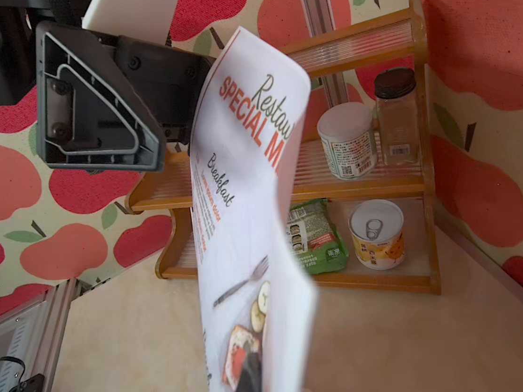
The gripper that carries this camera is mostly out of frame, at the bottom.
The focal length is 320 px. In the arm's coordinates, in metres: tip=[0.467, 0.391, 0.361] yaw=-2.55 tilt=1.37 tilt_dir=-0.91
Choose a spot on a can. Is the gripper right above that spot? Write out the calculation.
Can: at (375, 235)
Where the gripper would land: below the picture
Offset right in the picture ≈ 0.081 m
Offset up in the picture ≈ 0.267 m
Picture right, in the arm's axes = (cos(yaw), sin(yaw)) = (cos(-2.55), sin(-2.55)) = (-0.830, -0.558)
Picture up, in the arm's axes = (-sin(yaw), cos(yaw)) = (0.558, -0.830)
Move = offset right * picture right + offset up * picture up = 0.081 * (-0.830, -0.558) + 0.267 * (0.558, -0.830) = (0.082, -0.267) m
New position = tip + move = (0.467, 0.391) + (0.082, -0.267) = (0.549, 0.124) m
Length of the move = sqrt(0.082^2 + (-0.267)^2) = 0.279 m
Lined up (within 0.02 m)? 0.279 >= 0.02, so no
